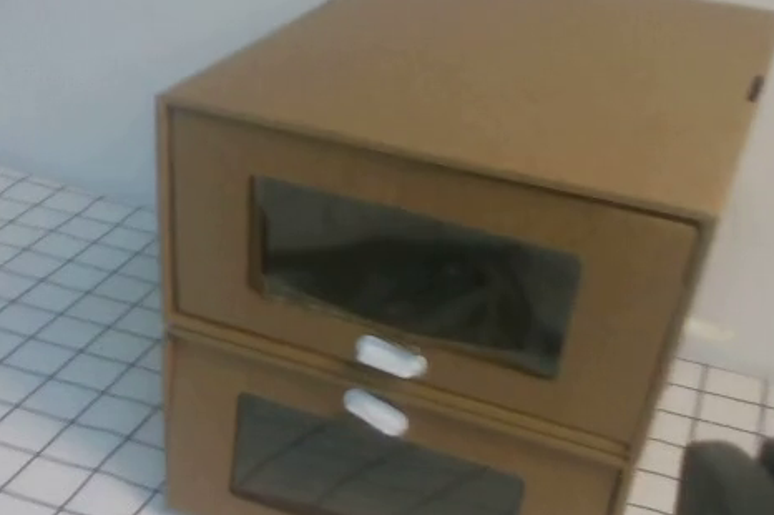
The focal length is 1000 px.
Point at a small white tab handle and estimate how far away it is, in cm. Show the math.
Location: (364, 406)
Edge pixels: (344, 394), (406, 431)
Size in pixels = sqrt((406 - 344)^2 + (431 - 394)^2) = 72 px
Real size: about 4.0 cm
Depth = focal length * real size / size in pixels = 1000 * 4.0 / 72 = 55.6 cm
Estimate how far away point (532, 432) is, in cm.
52.2
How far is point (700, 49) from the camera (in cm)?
62.9
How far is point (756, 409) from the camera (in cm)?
79.1
